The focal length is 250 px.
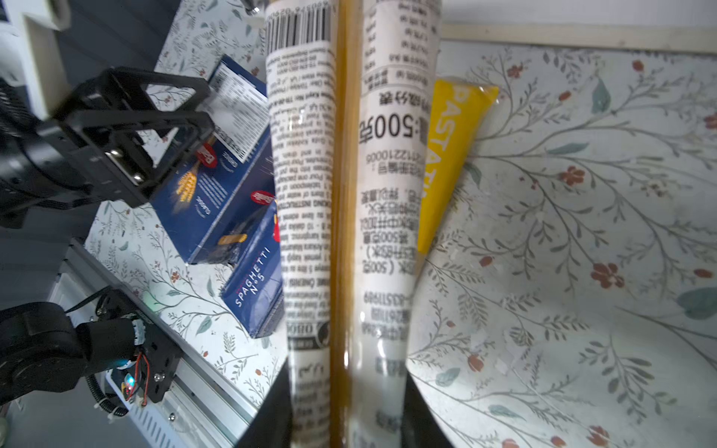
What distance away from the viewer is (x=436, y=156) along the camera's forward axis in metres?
0.225

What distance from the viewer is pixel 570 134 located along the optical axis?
0.697 feet

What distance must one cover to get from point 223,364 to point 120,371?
197mm

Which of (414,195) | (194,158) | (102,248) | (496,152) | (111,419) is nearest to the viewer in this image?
(414,195)

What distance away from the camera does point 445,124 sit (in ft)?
0.747

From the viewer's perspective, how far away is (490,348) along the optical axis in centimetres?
20.7

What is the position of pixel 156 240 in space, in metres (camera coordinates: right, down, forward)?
(-0.307, 0.034, 0.408)

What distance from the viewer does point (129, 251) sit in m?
0.432

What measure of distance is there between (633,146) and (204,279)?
18.37 inches

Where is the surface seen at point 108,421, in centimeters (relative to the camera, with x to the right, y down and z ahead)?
(-35.5, 28.5, 37.5)

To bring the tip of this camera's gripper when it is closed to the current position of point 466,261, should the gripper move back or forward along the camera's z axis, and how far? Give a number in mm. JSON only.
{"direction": "forward", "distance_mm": 132}

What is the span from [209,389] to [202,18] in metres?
0.583

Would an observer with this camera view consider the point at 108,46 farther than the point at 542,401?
Yes

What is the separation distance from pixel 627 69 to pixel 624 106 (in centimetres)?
3.1

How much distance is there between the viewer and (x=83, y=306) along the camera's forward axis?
1.482 feet

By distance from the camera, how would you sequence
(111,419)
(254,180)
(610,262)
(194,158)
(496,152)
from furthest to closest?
1. (111,419)
2. (194,158)
3. (254,180)
4. (496,152)
5. (610,262)

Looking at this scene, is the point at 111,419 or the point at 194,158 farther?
the point at 111,419

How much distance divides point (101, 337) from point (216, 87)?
13.24 inches

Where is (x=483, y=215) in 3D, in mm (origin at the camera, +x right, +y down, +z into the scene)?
(125, -3, 227)

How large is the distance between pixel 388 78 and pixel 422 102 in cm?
1.0

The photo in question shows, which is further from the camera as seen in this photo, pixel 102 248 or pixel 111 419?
pixel 102 248

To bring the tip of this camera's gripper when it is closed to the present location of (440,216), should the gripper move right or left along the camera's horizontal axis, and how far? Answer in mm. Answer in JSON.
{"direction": "right", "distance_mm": 87}

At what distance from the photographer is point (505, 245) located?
21.7 cm

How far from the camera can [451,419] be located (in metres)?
0.209

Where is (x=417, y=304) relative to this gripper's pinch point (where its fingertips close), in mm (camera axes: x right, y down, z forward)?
(69, 25, 142)

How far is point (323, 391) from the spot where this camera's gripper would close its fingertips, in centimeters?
3.7

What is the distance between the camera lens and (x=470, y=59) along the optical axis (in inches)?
10.16
